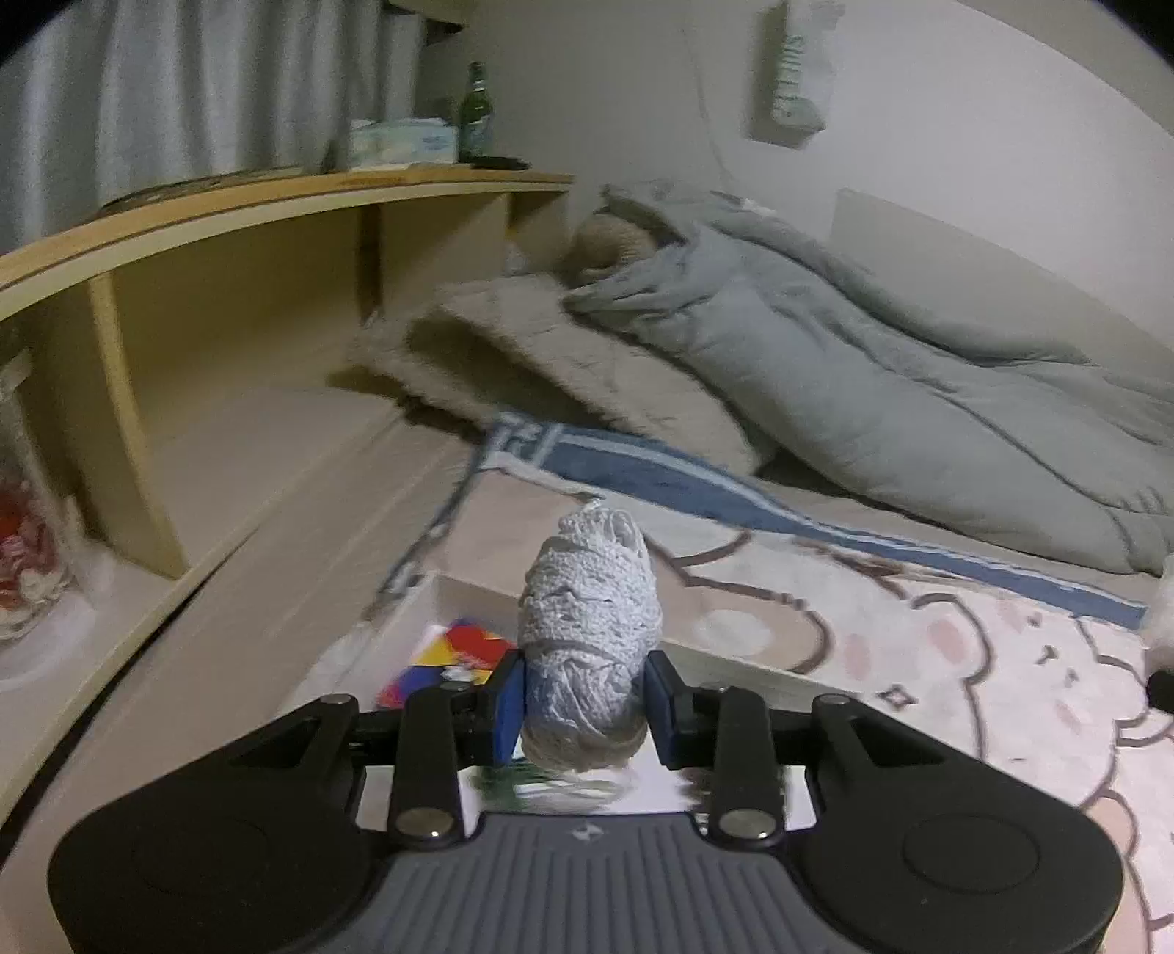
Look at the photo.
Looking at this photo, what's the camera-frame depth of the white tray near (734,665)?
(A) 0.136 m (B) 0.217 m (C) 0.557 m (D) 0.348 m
D
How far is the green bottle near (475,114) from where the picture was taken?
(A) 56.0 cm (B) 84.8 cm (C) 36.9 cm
B
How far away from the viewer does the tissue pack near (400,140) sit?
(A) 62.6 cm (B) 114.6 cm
A
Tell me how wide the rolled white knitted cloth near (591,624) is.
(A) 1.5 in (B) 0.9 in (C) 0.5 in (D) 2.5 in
A
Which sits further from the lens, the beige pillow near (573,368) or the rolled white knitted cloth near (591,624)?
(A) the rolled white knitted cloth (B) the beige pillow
B
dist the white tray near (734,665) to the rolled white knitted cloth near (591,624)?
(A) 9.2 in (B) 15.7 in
A
